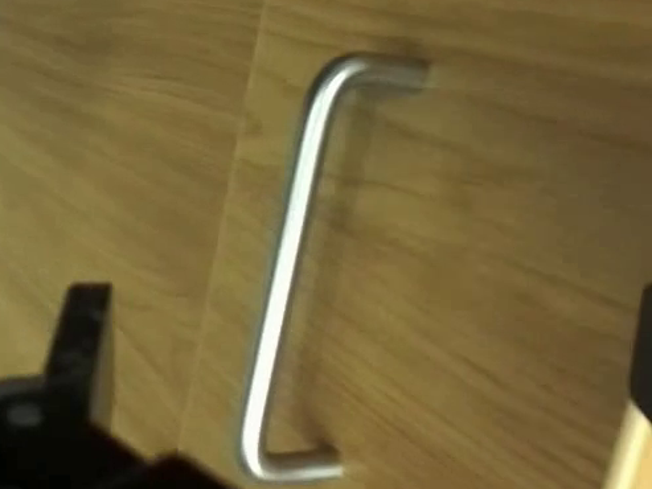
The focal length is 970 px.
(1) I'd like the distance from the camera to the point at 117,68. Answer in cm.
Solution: Approximately 59.0 cm.
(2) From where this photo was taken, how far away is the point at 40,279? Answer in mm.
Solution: Approximately 672 mm.
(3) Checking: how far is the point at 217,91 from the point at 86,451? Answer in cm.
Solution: Approximately 39.8 cm.
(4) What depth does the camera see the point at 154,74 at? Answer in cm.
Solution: Approximately 54.9 cm.
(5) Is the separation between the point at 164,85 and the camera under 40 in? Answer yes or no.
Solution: Yes.
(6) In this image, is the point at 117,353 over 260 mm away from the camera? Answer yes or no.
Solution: Yes.
